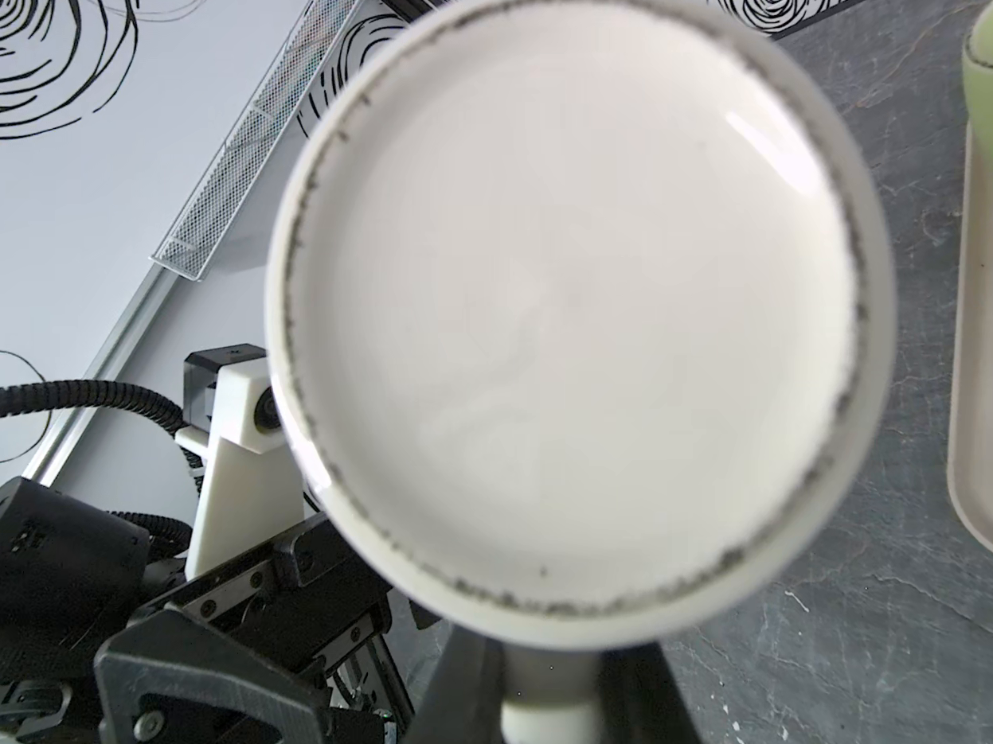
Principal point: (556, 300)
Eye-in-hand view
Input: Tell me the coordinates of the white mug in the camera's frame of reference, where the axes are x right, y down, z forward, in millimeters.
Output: (4, -2, 59)
